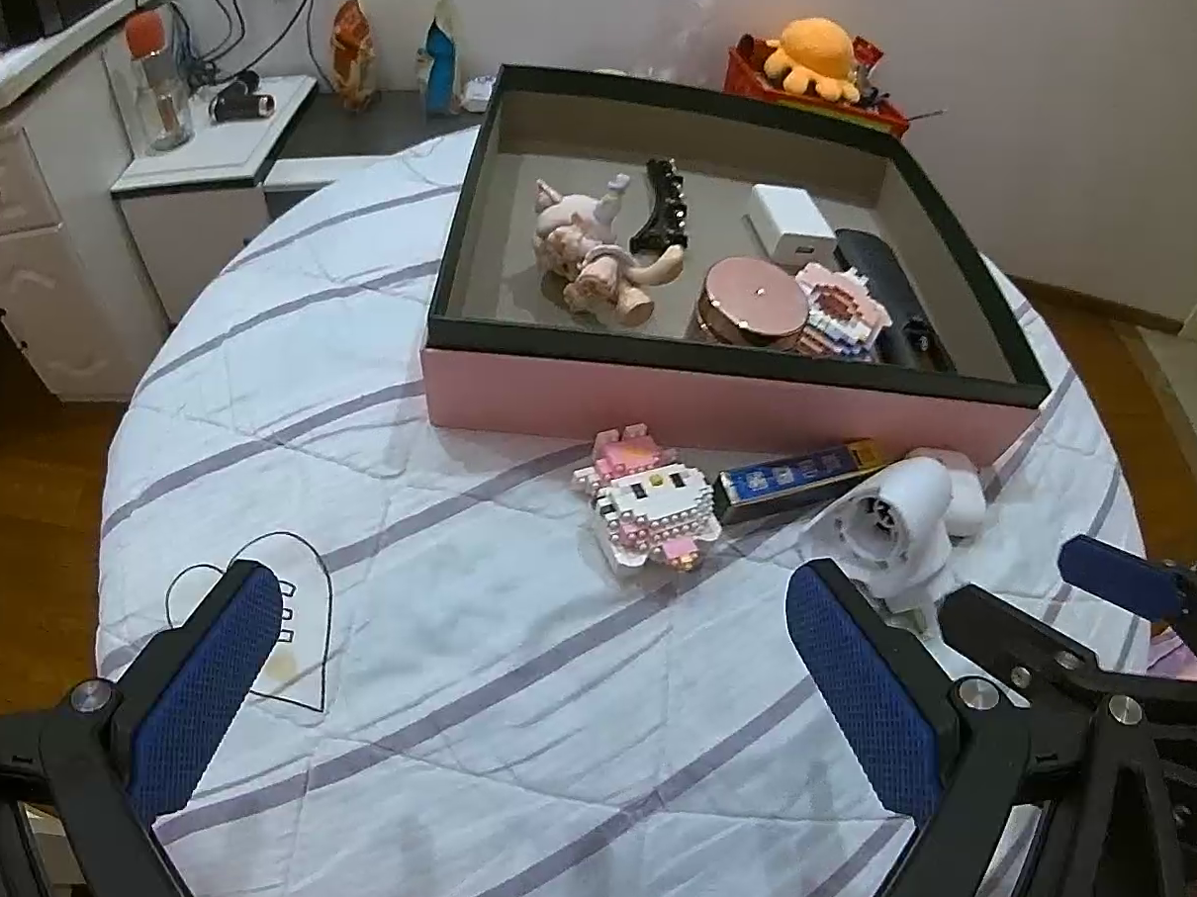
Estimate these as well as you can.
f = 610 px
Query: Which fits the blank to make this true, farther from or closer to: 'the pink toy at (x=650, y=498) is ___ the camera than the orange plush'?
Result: closer to
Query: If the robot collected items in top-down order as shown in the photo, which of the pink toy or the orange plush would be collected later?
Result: the pink toy
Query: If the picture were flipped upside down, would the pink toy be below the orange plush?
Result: no
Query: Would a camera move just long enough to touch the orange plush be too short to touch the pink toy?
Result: no
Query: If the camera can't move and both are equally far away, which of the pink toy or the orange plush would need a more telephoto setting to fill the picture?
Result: the pink toy
